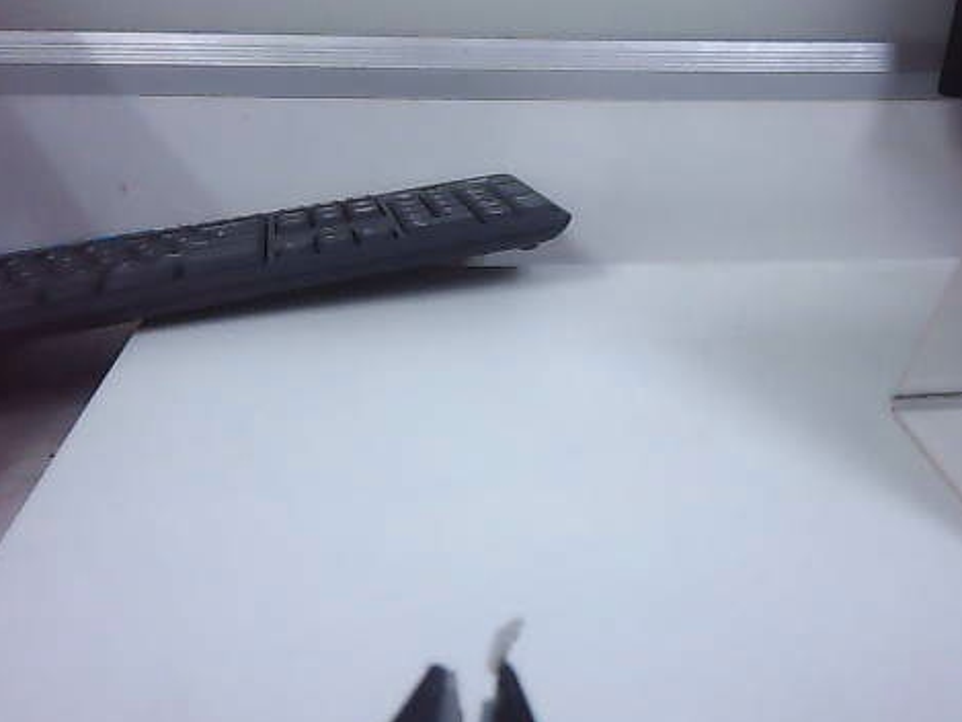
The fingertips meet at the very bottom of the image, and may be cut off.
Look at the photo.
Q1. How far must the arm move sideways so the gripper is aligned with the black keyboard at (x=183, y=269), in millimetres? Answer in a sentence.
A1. The side-to-side move that centers the gripper on the black keyboard at (x=183, y=269) is 177 mm left.

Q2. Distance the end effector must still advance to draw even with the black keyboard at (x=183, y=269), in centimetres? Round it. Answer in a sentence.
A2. Looking down the gripper's axis, the fingertips are behind the black keyboard at (x=183, y=269) by 34 cm.

